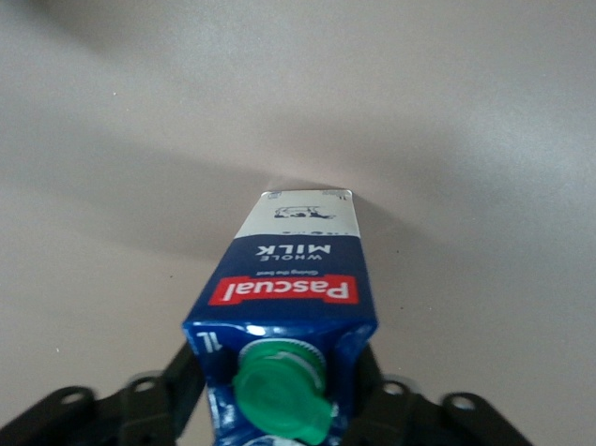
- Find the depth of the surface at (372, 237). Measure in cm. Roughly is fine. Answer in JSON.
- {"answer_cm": 32}
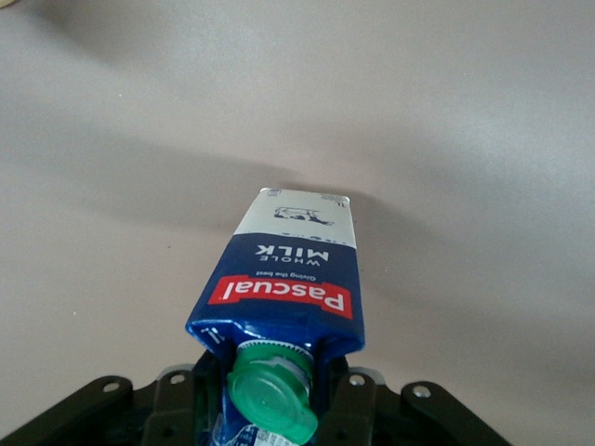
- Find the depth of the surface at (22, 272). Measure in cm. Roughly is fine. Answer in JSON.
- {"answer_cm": 41}
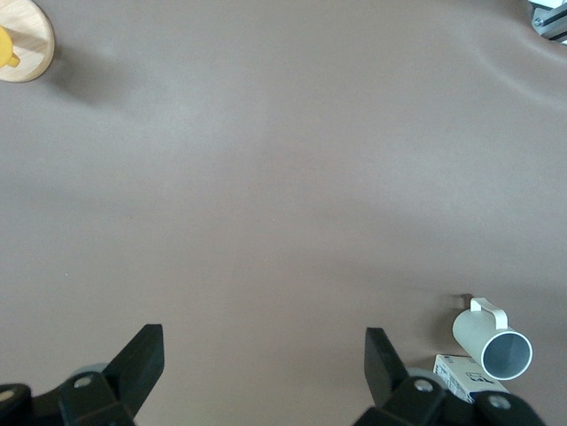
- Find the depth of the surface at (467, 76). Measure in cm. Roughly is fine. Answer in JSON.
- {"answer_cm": 56}
